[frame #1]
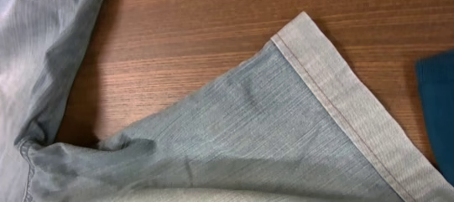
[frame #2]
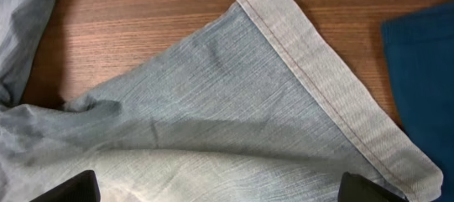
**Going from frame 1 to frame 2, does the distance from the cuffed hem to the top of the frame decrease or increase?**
decrease

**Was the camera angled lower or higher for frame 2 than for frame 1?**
lower

